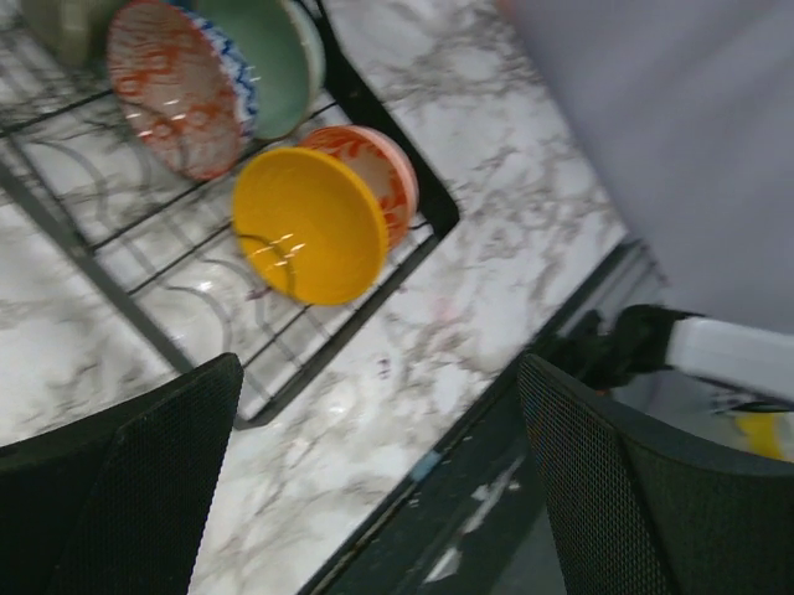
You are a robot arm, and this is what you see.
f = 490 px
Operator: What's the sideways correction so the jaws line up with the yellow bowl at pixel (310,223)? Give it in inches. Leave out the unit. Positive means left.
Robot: 2.5
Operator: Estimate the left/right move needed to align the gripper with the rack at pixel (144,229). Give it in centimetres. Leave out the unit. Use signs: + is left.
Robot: 18.7
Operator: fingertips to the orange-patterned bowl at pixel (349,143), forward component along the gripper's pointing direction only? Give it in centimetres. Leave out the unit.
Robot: 24.5
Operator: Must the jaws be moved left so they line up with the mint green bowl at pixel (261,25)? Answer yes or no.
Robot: Yes
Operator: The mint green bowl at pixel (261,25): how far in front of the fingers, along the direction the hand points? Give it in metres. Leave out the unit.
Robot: 0.306
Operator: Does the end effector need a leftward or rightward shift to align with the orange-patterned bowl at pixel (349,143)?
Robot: left
